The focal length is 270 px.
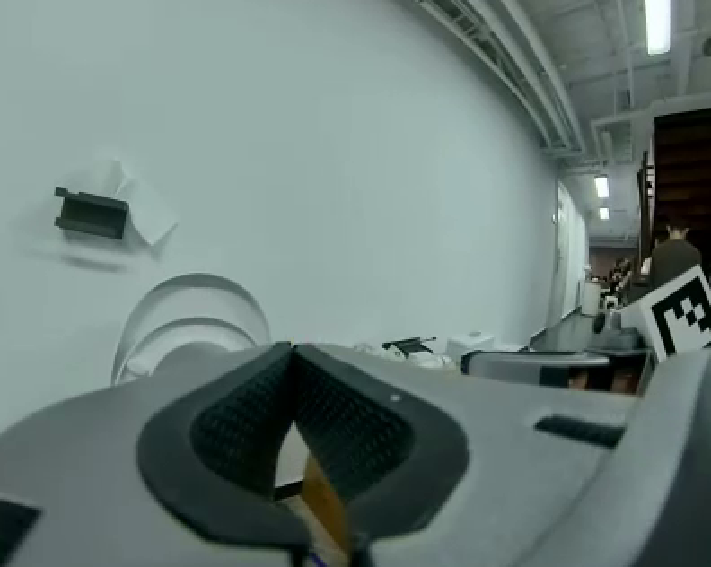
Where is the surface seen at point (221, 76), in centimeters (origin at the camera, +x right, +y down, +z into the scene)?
(-39.2, -62.8, 59.6)

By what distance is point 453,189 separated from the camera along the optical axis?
1504 millimetres

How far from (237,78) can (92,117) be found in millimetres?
463

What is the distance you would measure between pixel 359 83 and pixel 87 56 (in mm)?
1023

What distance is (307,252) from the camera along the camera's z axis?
3.013 feet

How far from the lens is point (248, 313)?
63.0cm

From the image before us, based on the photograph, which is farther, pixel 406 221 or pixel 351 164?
pixel 406 221

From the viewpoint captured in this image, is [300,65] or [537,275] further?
[537,275]

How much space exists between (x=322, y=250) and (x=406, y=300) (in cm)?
54.8

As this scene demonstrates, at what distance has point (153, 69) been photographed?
46.0 cm

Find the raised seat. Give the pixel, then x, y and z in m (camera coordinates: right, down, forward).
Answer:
(189, 311), at (-0.366, 0.078, 0.545)

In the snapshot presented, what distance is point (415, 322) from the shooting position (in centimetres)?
139.1

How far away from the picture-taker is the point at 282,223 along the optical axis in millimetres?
836

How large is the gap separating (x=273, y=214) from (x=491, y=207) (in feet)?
5.507

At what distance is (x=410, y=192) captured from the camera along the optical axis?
1.245 m

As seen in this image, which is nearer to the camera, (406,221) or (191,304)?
(191,304)

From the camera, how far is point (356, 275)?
108.3cm

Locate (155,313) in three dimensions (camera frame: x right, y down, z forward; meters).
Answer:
(-0.423, 0.086, 0.496)
